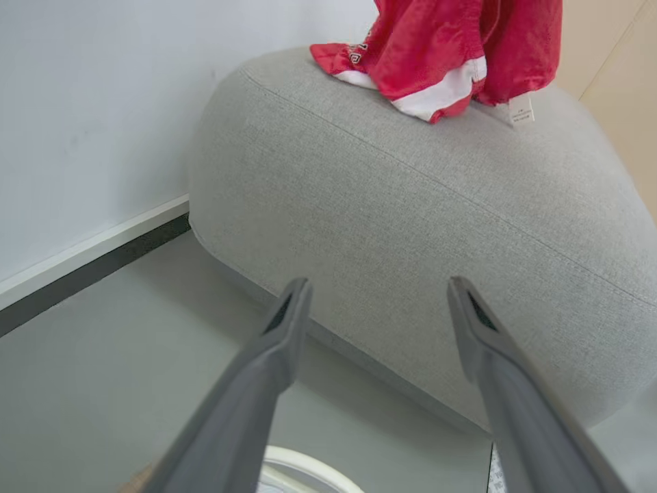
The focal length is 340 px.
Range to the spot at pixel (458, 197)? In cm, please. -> 29.1 cm
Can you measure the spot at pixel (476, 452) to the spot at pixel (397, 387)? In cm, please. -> 15.0 cm
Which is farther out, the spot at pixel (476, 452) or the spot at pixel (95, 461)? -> the spot at pixel (476, 452)
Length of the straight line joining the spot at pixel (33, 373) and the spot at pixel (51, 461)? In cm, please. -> 10.6 cm
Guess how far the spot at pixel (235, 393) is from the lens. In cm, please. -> 7.1 cm
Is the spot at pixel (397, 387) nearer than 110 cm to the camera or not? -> yep
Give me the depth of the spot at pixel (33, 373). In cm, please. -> 39.1 cm
